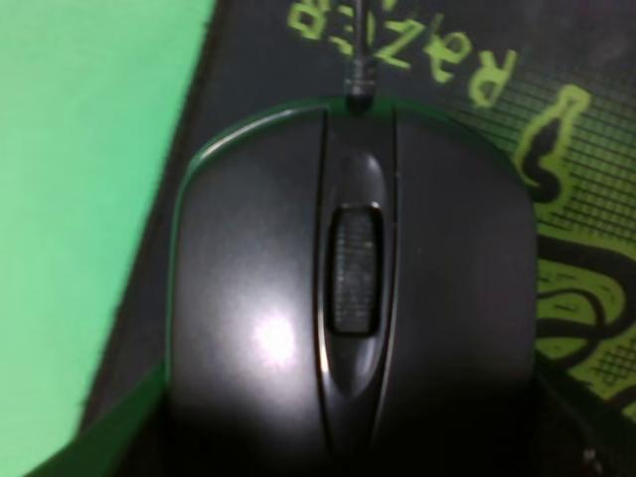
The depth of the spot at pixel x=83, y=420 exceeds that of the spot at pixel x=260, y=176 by 12.8 centimeters.
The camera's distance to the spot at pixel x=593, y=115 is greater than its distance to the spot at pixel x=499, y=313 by 10.5 centimeters.
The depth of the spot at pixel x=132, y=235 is 20.3 centimeters.
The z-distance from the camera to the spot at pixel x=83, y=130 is 19.6 centimeters.
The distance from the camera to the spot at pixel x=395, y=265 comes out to 8.5 centimeters.
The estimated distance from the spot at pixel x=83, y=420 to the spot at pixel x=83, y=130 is 10.2 centimeters.
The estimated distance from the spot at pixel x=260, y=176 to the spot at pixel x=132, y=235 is 12.6 centimeters.
